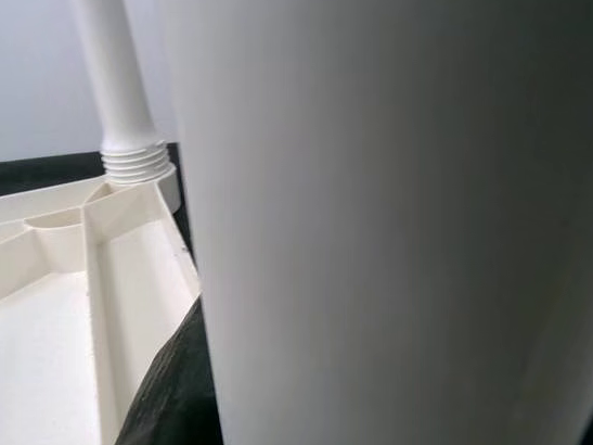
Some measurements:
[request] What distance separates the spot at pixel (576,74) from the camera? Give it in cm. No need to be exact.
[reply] 5 cm.
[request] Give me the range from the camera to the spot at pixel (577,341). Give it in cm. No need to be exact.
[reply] 6 cm.
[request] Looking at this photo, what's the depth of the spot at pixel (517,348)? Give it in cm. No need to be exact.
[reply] 6 cm.
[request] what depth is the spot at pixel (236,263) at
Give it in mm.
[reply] 61 mm.
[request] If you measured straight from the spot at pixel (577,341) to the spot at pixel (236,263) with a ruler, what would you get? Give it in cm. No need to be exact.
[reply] 5 cm.
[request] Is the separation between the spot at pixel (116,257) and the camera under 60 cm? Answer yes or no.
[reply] Yes.
